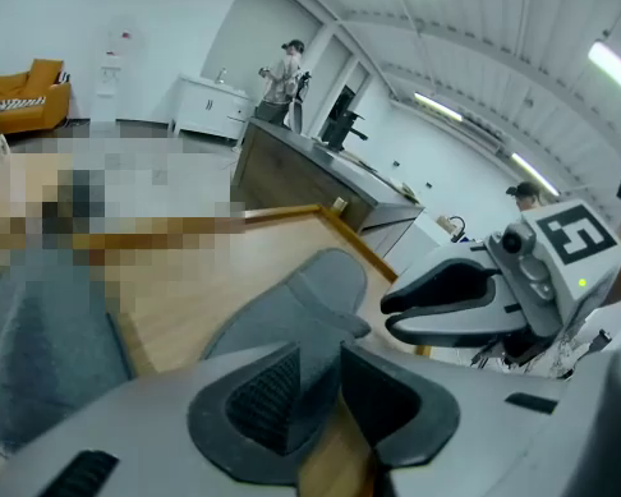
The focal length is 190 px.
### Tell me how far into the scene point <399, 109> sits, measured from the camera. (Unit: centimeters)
430.8 cm

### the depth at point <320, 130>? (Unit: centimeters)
411.5 cm

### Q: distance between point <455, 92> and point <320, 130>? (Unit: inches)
117.4 in

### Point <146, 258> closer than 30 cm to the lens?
yep

